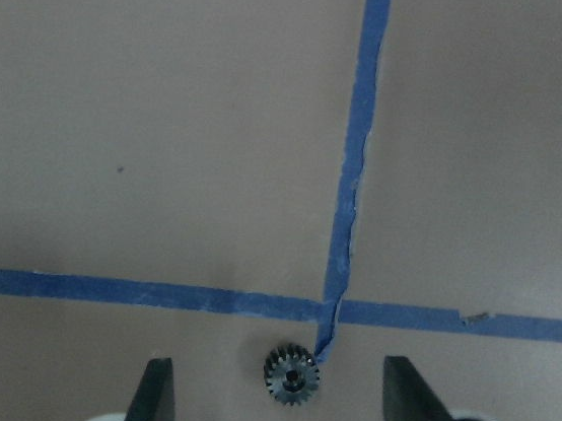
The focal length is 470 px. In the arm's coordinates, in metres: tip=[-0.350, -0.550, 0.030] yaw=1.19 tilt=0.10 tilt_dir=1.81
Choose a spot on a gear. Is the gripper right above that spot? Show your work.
Gear: pixel (290, 366)
Where the gripper would land: (263, 341)
Error right in the picture ≈ 0.010 m
Error up in the picture ≈ -0.008 m
Picture right, in the arm's axes = (cos(yaw), sin(yaw)) = (cos(1.19), sin(1.19)) = (0.372, 0.928)
Picture up, in the arm's axes = (-sin(yaw), cos(yaw)) = (-0.928, 0.372)
Move = error right × picture right + error up × picture up = 0.010 × (0.372, 0.928) + (-0.008) × (-0.928, 0.372) = (0.011, 0.006) m
Goal = tip + move = (-0.350, -0.550) + (0.011, 0.006) = (-0.339, -0.544) m
Length of the move = √(0.011² + 0.006²) = 0.013 m
Lined up (within 0.02 m)? 0.013 < 0.02, so yes
